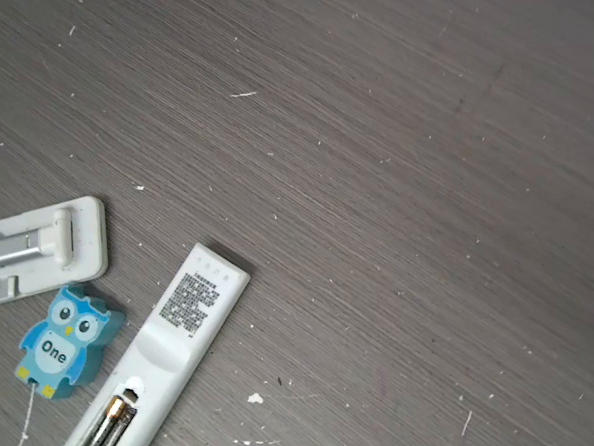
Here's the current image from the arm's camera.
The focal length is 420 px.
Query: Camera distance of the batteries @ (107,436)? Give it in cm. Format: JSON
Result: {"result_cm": 31.0}
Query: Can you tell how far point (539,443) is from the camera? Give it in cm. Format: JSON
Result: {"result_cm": 26.2}
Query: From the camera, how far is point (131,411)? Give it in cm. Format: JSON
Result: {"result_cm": 31.1}
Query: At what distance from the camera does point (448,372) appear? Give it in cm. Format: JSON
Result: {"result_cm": 28.8}
